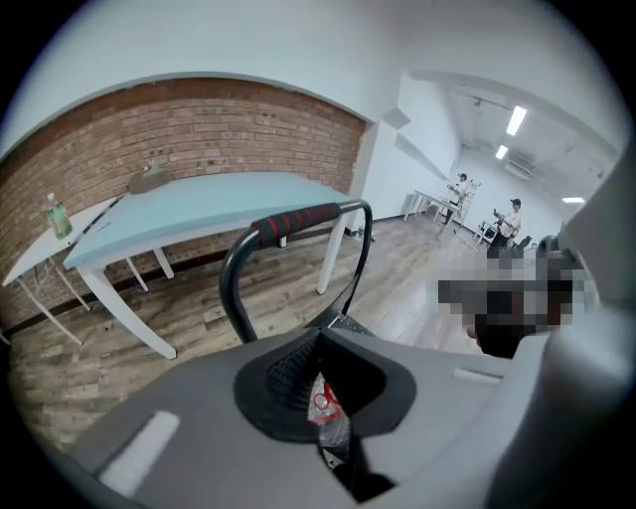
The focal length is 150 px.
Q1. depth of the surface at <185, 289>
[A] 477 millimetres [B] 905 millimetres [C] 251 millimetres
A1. [B] 905 millimetres

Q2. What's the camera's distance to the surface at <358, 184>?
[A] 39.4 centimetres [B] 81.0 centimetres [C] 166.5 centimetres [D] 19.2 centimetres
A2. [C] 166.5 centimetres

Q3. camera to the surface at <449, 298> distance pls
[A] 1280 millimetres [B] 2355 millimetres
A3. [A] 1280 millimetres

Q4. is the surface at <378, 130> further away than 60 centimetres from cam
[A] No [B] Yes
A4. [B] Yes

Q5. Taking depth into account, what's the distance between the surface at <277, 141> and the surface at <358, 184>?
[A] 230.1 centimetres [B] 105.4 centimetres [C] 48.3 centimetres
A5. [B] 105.4 centimetres

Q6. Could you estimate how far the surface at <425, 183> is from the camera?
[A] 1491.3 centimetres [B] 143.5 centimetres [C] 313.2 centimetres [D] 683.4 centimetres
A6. [C] 313.2 centimetres

